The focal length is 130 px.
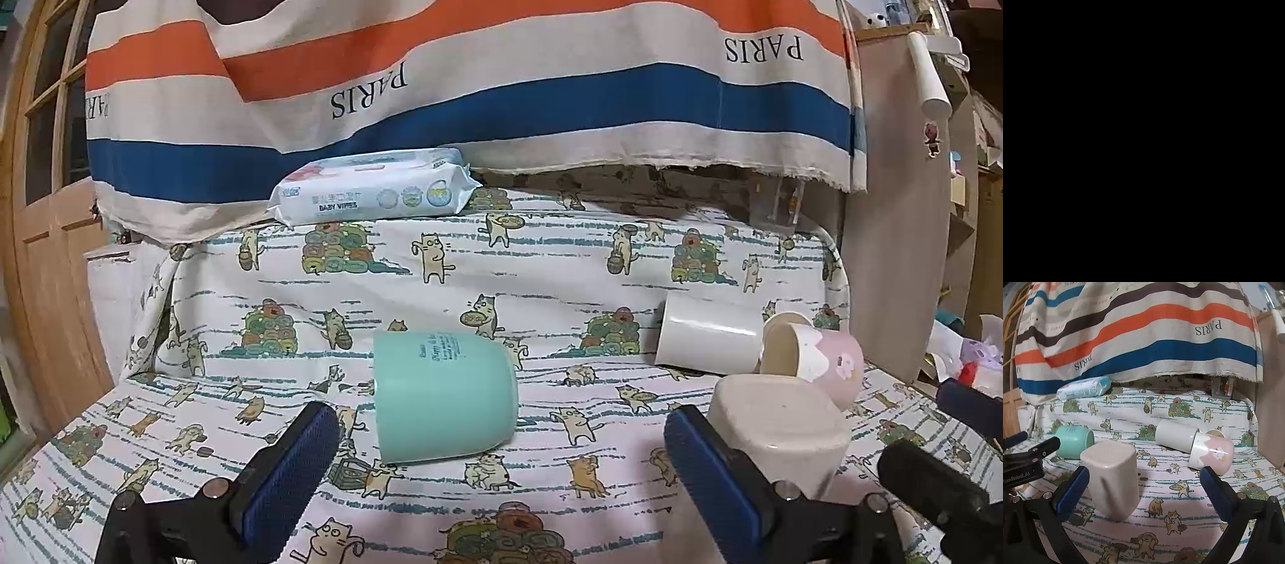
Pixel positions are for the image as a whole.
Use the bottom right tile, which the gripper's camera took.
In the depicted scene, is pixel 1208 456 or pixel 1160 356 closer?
pixel 1208 456

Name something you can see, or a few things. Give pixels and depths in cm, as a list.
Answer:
- beige cup (1112,477): 13.9 cm
- worktop (1188,509): 17.4 cm

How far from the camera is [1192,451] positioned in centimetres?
25.5

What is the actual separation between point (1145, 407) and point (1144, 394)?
0.186ft

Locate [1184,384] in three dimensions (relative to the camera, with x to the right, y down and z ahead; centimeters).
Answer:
(17.6, -17.1, 54.6)

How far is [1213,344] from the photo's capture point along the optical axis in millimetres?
319

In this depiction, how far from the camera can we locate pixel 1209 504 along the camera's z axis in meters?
0.18

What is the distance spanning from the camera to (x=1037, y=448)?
0.12 meters

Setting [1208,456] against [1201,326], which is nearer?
[1208,456]

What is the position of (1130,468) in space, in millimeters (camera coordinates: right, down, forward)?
(-17, 57, 160)

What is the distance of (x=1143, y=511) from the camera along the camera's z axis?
179 mm

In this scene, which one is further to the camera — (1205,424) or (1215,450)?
(1205,424)

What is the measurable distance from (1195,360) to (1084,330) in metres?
0.46

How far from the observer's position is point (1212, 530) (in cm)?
12.5

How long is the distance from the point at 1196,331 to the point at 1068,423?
596 mm

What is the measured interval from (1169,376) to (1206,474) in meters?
0.51

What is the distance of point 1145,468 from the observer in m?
0.30

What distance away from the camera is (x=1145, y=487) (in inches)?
9.35
